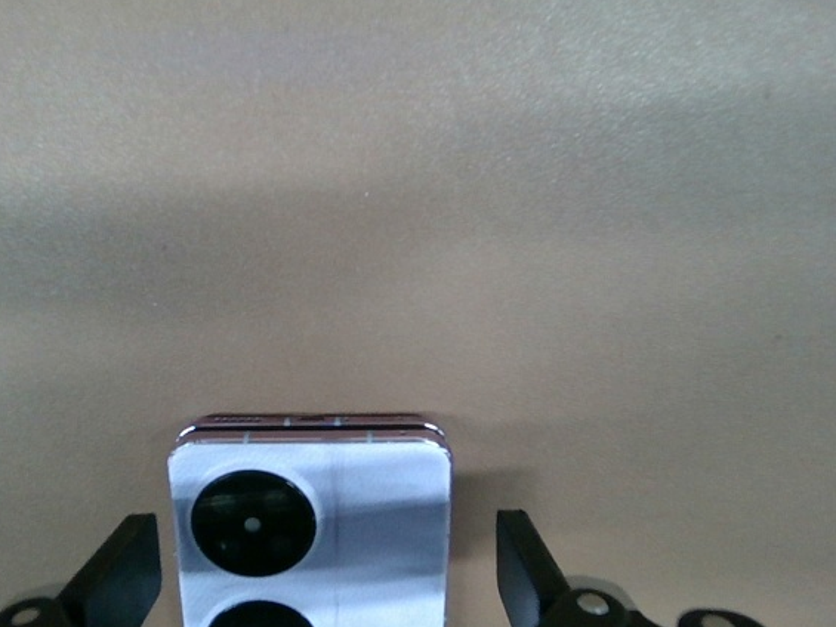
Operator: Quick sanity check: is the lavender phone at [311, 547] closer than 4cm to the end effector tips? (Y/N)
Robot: Y
